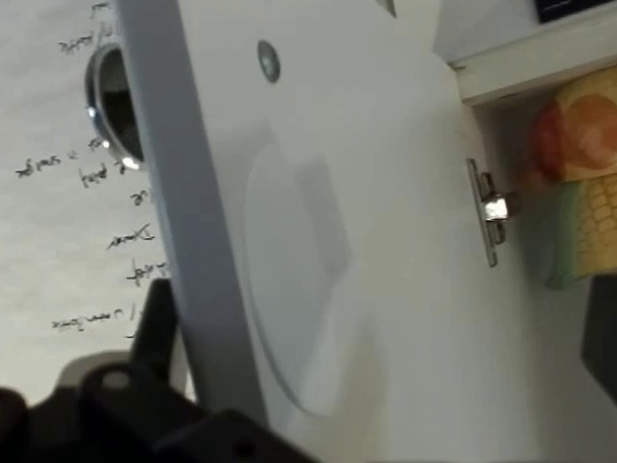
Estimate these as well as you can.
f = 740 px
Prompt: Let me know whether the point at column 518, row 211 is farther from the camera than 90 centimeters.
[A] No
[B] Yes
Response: [A] No

